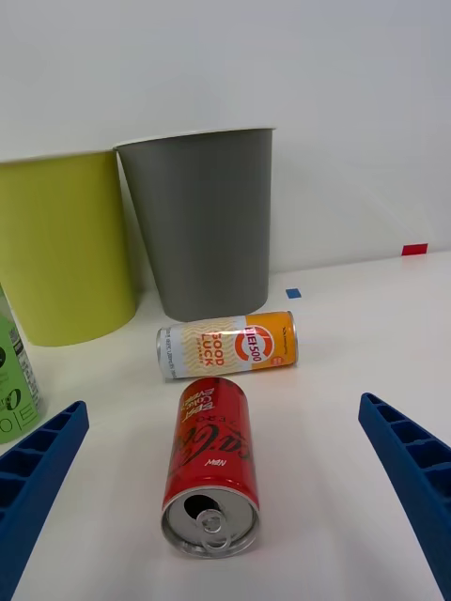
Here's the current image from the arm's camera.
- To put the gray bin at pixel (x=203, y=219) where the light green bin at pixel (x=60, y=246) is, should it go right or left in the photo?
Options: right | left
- left
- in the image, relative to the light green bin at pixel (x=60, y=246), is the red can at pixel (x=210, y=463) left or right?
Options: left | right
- right
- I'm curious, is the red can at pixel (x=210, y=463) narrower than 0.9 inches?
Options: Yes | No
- No
